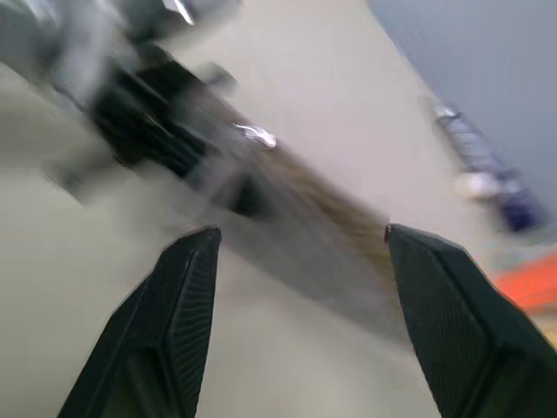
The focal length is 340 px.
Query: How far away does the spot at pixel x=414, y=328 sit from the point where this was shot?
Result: about 8.3 cm
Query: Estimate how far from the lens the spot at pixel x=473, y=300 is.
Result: about 6.2 cm
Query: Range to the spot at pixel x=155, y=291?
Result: about 6.7 cm
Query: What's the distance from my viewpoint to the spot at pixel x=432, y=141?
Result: about 58.2 cm
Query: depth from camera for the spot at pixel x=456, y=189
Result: about 53.4 cm
